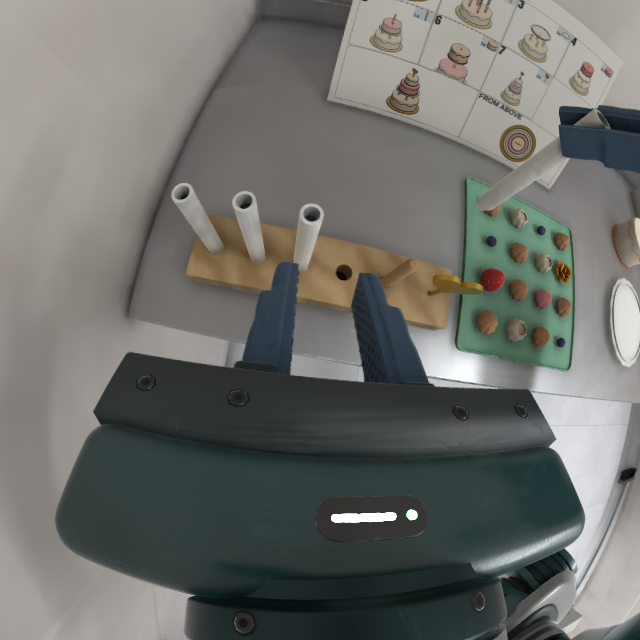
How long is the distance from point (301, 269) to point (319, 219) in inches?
4.54

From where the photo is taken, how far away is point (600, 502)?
123.6 cm

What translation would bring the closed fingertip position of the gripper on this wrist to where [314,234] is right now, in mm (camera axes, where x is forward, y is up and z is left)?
(60, 43, 7)

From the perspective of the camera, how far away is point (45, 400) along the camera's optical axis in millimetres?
179

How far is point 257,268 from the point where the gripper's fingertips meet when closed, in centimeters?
17.1

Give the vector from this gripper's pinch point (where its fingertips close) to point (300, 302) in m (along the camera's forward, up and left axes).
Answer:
(0.190, 0.002, 0.025)

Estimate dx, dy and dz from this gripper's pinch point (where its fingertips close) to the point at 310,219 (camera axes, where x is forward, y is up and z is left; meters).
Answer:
(0.052, 0.052, 0.010)

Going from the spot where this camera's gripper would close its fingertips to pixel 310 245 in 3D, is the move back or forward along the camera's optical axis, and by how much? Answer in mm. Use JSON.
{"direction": "forward", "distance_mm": 82}

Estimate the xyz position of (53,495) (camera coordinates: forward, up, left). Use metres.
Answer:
(0.176, -0.168, 0.255)

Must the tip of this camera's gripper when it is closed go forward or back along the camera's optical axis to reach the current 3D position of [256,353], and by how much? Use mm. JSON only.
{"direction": "back", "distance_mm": 63}

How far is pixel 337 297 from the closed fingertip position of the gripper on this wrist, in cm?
16.1

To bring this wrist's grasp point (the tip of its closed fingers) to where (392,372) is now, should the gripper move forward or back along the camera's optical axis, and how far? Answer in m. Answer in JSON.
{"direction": "back", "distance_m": 0.060}

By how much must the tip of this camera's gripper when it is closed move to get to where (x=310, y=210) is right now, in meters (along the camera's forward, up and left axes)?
(0.045, 0.056, 0.009)

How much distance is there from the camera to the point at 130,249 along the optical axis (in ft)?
0.97

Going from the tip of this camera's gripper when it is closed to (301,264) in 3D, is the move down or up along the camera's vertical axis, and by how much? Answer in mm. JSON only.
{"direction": "up", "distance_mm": 35}

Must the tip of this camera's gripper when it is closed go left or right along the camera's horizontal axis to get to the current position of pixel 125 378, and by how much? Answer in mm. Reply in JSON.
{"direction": "left", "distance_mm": 45}

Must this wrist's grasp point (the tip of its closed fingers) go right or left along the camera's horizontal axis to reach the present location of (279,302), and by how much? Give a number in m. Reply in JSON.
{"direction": "left", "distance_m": 0.018}

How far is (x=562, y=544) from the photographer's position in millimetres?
37
